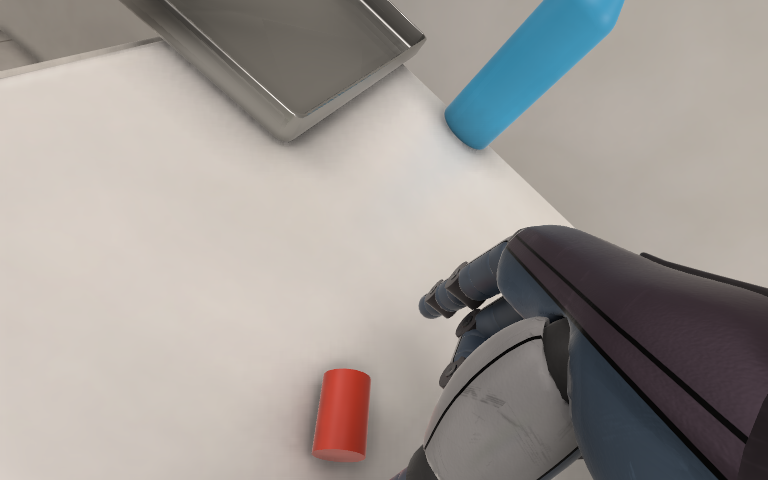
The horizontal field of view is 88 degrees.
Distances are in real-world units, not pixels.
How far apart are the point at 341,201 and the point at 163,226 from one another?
0.109 meters

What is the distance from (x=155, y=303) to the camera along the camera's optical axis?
0.538ft

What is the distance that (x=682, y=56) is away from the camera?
2.017 feet

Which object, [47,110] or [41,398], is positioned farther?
[47,110]

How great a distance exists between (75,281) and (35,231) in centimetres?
2.5

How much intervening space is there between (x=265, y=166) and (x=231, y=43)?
0.106 m

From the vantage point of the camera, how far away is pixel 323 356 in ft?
0.638

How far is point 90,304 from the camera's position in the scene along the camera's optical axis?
151mm

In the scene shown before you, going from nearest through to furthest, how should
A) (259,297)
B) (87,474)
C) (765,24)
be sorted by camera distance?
(87,474), (259,297), (765,24)

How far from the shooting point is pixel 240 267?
0.194 m

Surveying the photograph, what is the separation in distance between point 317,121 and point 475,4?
0.542 meters

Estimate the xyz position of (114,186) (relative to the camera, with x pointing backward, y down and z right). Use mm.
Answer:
(-180, -24, -121)

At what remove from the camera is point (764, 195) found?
0.678 meters

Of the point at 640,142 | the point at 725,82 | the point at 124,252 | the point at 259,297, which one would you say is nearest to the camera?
the point at 124,252

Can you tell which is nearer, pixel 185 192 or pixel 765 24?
pixel 185 192

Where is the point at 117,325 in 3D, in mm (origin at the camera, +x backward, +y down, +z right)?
(-152, 32, -101)

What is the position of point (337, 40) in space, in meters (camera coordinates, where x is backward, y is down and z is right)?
(-0.370, -0.184, -0.043)

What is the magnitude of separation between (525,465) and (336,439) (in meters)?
0.104

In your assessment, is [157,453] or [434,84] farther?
[434,84]

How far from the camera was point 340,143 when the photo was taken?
11.57 inches

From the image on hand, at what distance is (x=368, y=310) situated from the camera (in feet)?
0.741

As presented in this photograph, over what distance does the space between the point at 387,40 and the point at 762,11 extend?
1.785 feet

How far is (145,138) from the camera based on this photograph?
0.664 feet
